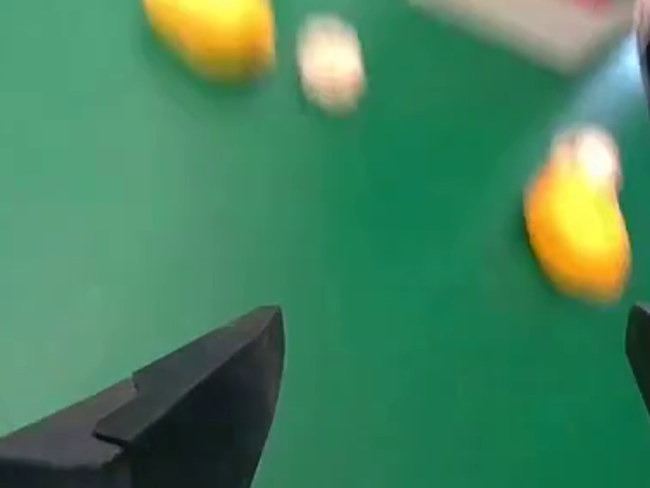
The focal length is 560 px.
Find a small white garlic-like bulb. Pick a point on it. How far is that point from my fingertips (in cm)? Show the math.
Where the fingertips would meet: pixel (455, 340), depth ≈ 11.0 cm
Small white garlic-like bulb: pixel (332, 66), depth ≈ 30.8 cm
Ahead = object depth − fingertip depth = 30.8 − 11.0 = 19.8 cm
Right of the fingertips ≈ -4.9 cm
Down from the fingertips ≈ -11.7 cm
Total distance = √(ahead² + right² + down²) = √(19.8² + (-4.9)² + (-11.7)²) = 23.5 cm
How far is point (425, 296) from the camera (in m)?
0.30
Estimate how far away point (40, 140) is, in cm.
24.0
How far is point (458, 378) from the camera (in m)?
0.29
